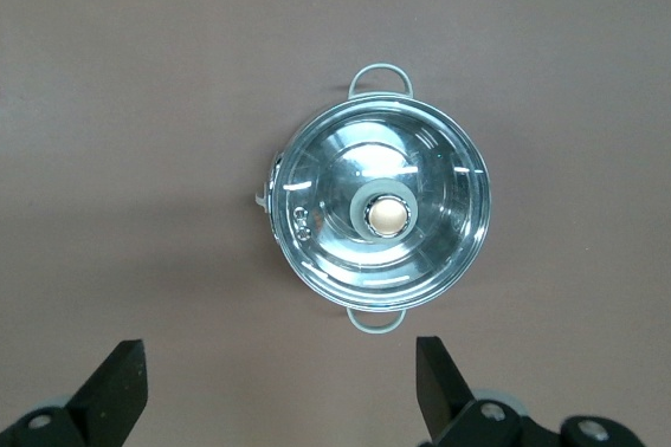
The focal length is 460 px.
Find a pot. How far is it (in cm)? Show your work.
Pixel: (375, 200)
Opposite edges: (302, 280), (457, 125)
Apparent size = sqrt((457 - 302)^2 + (280 - 125)^2) = 219 px
Physical size ≈ 24.2 cm
Distance from the camera = focal length * physical size / apparent size = 460 * 24.2 / 219 = 50.8 cm
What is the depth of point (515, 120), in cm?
61.8
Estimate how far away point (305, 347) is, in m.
0.656
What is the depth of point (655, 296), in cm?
64.2
